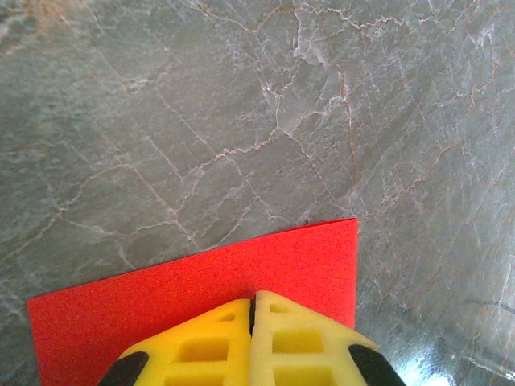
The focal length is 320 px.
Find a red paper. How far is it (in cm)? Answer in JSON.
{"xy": [84, 325], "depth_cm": 6.7}
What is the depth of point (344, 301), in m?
0.118
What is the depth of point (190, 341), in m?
0.070
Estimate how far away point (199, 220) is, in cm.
8.2
